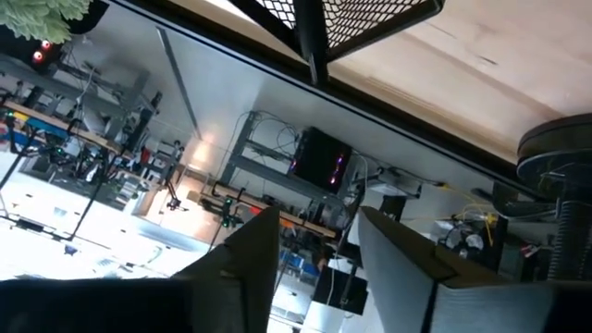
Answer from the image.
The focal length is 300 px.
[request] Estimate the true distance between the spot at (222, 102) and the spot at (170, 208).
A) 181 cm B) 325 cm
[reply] A
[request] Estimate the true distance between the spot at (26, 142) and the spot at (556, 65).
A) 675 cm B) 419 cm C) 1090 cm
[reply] B
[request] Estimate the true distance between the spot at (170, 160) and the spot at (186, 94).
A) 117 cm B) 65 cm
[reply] A
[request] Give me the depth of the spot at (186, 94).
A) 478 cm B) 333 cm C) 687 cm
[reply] B
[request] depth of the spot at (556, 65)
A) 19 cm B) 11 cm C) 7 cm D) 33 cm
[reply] A
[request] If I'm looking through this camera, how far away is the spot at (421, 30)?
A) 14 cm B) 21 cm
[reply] B
